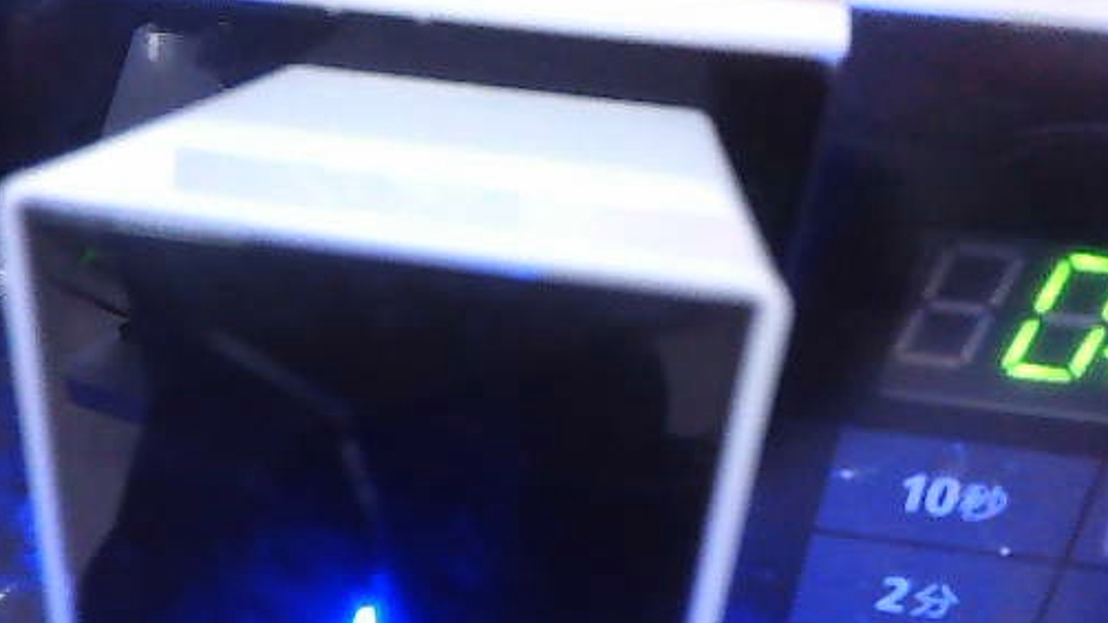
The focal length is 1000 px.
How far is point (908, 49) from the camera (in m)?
0.094
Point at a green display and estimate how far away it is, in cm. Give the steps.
Location: (1089, 328)
Opposite edges: (1075, 382), (1091, 253)
Size in the image = √((1091 − 1075)² + (382 − 253)²) = 130 px
Real size ≈ 1.4 cm
Distance = focal length × real size / size in the image = 1000 × 1.4 / 130 = 10.8 cm
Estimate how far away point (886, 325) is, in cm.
10.6
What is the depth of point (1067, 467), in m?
0.109
